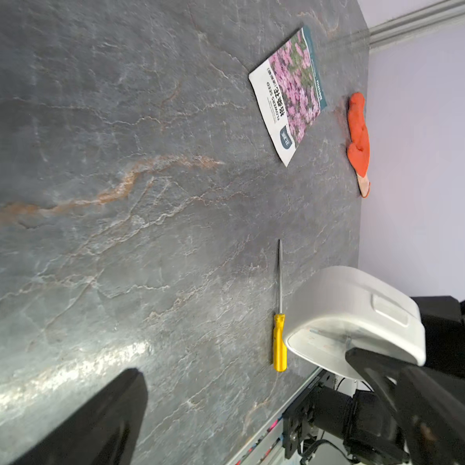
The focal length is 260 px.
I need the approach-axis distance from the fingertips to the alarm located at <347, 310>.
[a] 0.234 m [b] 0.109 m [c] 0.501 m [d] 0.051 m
d
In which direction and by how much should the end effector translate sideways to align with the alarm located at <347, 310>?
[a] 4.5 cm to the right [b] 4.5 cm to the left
a
